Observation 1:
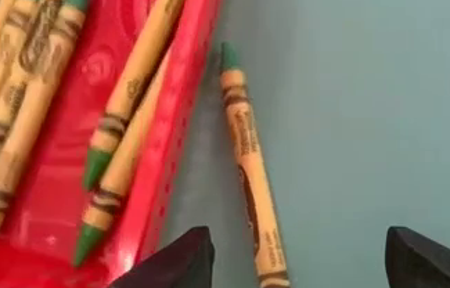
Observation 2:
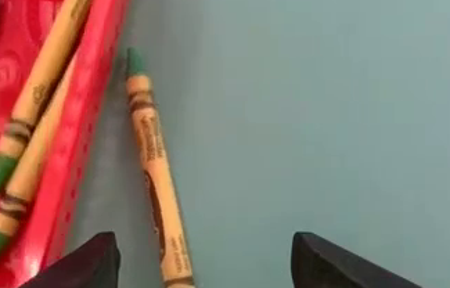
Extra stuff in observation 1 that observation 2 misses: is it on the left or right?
Left
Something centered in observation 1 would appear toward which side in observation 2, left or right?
Left
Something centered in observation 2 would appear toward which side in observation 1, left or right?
Right
